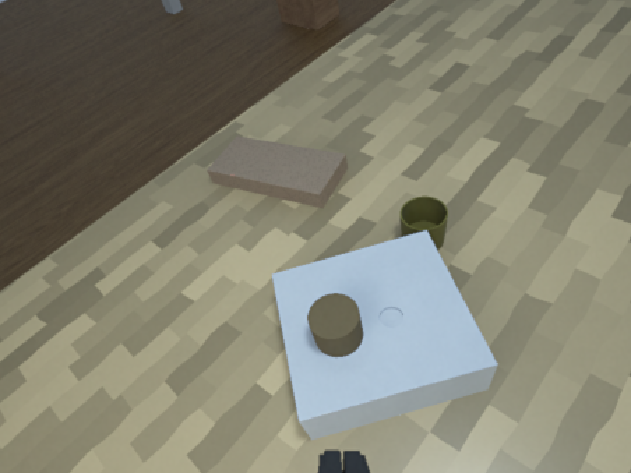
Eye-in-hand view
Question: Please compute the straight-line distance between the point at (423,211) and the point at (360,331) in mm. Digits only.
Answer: 175

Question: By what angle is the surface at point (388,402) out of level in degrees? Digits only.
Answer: 89

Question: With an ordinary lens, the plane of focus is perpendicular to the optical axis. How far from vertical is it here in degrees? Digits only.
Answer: 47

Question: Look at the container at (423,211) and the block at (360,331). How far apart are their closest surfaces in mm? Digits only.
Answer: 8

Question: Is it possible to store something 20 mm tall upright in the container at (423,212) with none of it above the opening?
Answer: yep

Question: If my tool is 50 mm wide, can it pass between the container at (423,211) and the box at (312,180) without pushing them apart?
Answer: yep

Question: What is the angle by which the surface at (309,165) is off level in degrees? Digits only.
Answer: 0

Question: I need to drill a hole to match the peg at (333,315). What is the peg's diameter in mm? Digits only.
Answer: 39

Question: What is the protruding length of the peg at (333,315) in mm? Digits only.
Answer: 30

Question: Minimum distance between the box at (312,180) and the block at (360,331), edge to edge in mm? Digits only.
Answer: 113

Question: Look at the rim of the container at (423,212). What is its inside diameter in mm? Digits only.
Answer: 42

